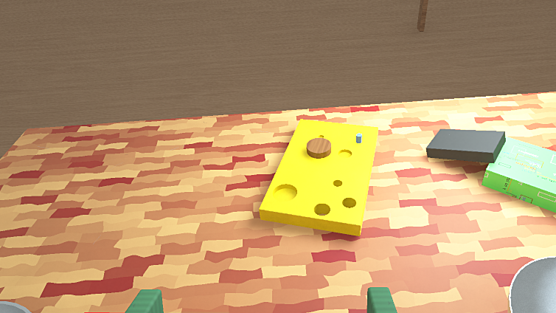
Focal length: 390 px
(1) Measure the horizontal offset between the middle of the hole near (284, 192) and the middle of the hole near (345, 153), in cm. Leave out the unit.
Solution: 12
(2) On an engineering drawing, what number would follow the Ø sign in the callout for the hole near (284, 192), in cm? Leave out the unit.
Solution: 3
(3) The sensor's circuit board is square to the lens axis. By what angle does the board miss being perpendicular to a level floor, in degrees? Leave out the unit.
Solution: 39
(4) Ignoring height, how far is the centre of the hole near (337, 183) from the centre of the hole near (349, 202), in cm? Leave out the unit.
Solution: 4
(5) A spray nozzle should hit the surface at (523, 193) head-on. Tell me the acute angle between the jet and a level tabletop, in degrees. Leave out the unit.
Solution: 0
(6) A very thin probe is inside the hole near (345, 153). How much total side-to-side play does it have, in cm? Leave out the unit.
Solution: 2
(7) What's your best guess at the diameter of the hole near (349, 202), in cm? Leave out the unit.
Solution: 2
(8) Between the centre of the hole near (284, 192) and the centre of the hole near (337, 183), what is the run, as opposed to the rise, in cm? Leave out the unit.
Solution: 8
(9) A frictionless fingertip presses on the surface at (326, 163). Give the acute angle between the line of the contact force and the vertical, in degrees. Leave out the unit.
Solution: 0
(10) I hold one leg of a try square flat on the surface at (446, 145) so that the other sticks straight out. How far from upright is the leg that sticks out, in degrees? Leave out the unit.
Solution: 19
